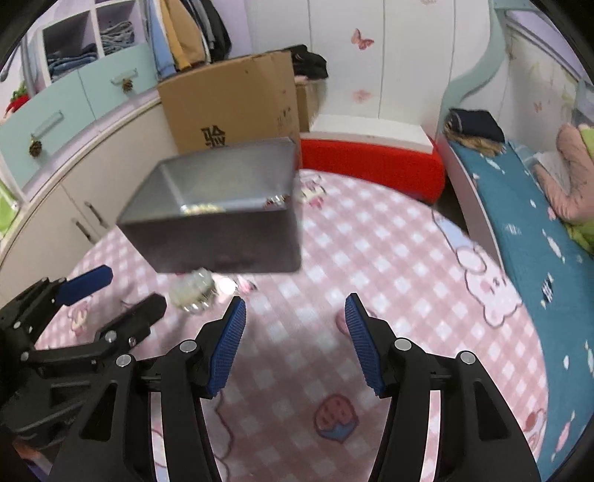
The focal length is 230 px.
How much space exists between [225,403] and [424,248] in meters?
0.201

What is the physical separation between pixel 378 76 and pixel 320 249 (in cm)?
132.8

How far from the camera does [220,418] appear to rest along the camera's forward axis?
4.50 inches

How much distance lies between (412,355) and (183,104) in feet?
3.054

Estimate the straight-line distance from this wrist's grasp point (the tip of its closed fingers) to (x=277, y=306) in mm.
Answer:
39

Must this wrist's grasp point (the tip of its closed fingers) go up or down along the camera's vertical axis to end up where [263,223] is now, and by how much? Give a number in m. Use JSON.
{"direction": "up", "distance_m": 0.051}

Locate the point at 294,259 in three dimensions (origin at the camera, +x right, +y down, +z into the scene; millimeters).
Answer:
(1, 9, 167)

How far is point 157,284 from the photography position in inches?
7.36

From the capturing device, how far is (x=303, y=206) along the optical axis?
23.0 cm

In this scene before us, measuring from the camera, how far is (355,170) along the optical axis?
112.9 cm

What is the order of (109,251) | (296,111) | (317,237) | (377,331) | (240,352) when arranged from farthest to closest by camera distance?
(296,111)
(109,251)
(317,237)
(240,352)
(377,331)

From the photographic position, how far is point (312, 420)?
0.365ft

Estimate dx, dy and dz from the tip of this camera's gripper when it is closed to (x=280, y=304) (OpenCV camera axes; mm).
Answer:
(-10, 6, 37)

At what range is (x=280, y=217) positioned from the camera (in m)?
0.133

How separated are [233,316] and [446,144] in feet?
4.498

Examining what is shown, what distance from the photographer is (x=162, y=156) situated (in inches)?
30.77

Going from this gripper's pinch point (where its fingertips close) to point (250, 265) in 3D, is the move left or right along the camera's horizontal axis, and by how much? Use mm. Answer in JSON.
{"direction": "left", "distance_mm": 34}

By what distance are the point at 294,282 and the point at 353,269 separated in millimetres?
47

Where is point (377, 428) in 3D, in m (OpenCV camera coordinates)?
(0.052, 0.113, 0.101)

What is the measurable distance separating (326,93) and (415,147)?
61.8 cm

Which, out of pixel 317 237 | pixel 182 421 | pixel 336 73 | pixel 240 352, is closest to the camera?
pixel 182 421

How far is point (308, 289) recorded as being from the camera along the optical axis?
0.562 feet

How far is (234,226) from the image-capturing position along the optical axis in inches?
5.51

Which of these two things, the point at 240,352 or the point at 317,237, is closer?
the point at 240,352

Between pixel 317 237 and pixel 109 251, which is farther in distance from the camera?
pixel 109 251

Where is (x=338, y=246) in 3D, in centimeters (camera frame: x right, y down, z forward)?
(3.8, 0.0, 19.4)

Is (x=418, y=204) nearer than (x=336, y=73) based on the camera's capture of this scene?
Yes
